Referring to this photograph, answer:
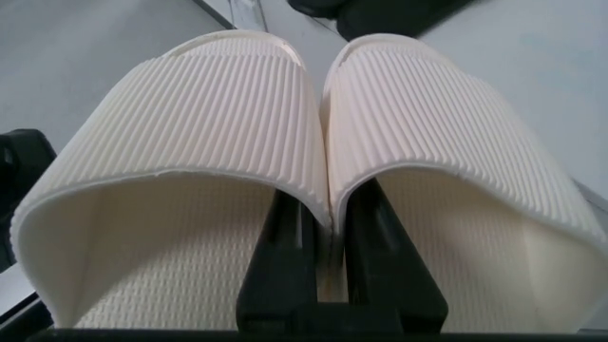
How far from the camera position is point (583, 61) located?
312mm

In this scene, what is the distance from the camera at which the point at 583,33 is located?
327mm

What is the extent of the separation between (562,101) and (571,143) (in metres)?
0.047

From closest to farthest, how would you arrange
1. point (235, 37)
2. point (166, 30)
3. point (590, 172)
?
point (235, 37), point (590, 172), point (166, 30)

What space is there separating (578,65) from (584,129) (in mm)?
79

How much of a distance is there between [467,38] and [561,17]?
110mm

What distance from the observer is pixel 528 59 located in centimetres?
31.6

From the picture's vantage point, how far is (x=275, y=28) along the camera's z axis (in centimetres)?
47.5

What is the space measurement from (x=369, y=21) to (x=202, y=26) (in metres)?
1.484

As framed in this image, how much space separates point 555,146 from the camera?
0.896 ft

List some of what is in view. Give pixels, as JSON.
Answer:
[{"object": "white slippers", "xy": [218, 142]}]

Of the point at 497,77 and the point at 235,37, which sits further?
the point at 497,77

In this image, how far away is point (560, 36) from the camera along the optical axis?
12.88 inches

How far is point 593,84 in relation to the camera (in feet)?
0.982

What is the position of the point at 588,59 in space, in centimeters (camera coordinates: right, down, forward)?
(29.0, -11.3, 31.2)

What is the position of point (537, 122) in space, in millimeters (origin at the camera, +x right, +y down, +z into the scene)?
(217, -45, 285)

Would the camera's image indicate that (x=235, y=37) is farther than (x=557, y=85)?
No

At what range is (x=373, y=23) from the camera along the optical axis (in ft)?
1.074
